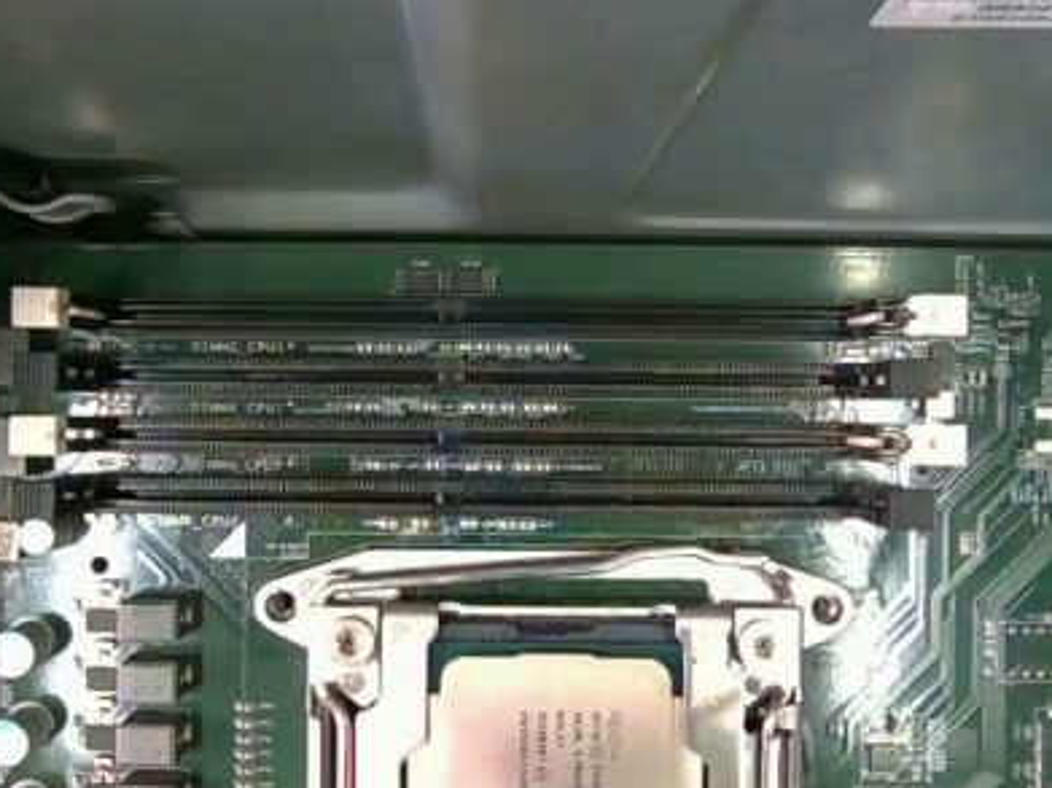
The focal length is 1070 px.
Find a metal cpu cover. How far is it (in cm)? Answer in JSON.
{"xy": [676, 722], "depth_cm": 17.7}
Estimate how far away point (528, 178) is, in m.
0.146
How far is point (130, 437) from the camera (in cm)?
18.2
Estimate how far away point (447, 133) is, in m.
0.127
